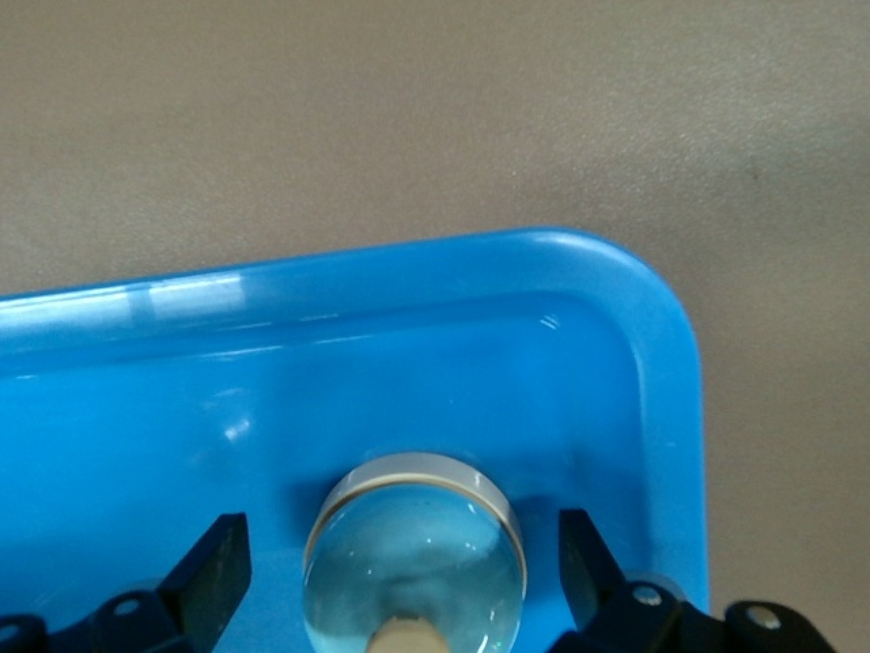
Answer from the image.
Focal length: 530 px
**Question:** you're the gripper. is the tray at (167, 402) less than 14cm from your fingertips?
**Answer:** Yes

